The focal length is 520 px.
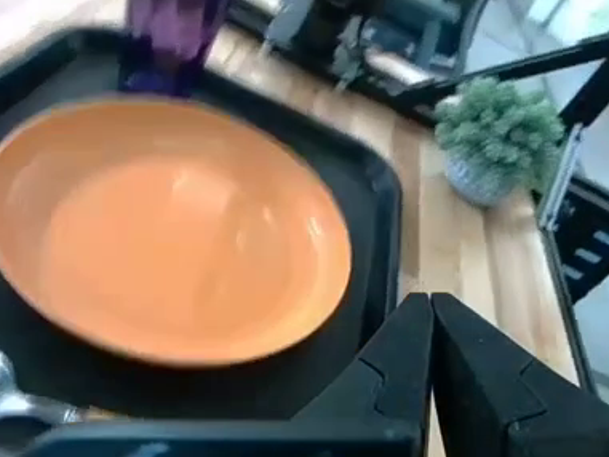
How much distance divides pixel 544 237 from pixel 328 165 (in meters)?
0.31

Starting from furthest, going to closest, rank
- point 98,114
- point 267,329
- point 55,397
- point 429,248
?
point 429,248 > point 98,114 > point 267,329 > point 55,397

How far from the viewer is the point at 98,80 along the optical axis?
51.0cm

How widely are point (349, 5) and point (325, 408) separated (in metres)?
0.66

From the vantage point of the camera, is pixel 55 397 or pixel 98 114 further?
pixel 98 114

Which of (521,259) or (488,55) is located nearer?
(521,259)

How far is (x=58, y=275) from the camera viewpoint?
35.0cm

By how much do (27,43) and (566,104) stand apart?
0.63m

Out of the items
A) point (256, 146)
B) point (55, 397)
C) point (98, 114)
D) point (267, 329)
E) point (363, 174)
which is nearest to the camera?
point (55, 397)

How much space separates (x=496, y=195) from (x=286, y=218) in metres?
0.28

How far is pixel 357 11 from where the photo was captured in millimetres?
646

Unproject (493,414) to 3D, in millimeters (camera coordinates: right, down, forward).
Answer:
(23, 23, 62)

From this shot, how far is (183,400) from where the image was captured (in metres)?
0.33

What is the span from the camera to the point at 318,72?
68.8 cm

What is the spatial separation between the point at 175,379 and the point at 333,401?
294 mm

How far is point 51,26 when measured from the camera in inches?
21.34

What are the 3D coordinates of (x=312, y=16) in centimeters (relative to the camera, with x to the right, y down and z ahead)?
(1.2, -27.0, 66.6)

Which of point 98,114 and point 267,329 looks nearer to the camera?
point 267,329

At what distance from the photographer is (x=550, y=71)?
63.1cm

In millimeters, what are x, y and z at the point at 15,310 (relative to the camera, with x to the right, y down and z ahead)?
(-167, 48, 332)

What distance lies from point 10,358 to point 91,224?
108 millimetres

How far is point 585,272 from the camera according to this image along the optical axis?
80.8cm

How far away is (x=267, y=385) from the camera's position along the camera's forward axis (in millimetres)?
354
